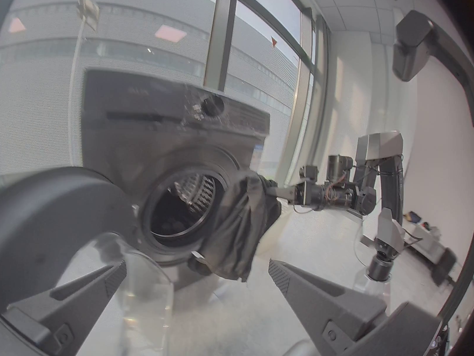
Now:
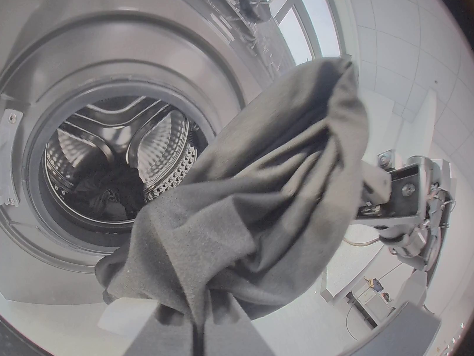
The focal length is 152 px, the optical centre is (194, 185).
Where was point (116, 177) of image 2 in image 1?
[168, 206]
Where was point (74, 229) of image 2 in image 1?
[164, 244]
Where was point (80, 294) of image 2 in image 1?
[171, 284]
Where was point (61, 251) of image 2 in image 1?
[161, 257]
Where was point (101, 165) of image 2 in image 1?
[156, 202]
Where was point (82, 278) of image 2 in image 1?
[172, 271]
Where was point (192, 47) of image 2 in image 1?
[194, 148]
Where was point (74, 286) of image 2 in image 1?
[168, 279]
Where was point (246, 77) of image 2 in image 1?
[223, 142]
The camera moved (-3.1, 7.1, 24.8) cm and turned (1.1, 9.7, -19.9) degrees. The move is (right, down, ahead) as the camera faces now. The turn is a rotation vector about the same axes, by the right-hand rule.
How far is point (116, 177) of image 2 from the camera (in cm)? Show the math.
In image 1: (168, 206)
Lens distortion: too large to triangulate
Depth ≈ 44.3 cm
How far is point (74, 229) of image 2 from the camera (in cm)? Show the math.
In image 1: (164, 244)
Lens distortion: too large to triangulate
Depth ≈ 23.4 cm
